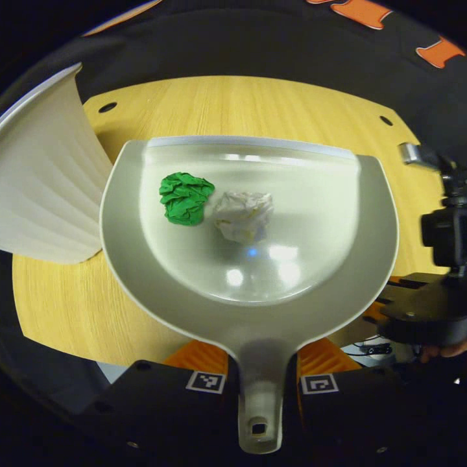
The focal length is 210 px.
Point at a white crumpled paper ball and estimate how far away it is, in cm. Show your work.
Position in the image: (243, 215)
Opposite edges: (211, 216), (268, 219)
Apparent size = √((268 - 211)² + (219 - 216)²) = 57 px
Real size ≈ 4.1 cm
Depth = focal length × real size / apparent size = 210 × 4.1 / 57 = 15.1 cm
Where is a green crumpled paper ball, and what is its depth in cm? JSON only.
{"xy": [186, 197], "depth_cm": 13.9}
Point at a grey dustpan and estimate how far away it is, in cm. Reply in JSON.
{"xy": [125, 260], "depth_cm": 10.8}
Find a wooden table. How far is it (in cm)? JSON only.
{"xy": [247, 104], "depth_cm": 37.3}
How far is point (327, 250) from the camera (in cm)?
15.4
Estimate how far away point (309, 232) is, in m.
0.156
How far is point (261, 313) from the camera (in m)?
0.127
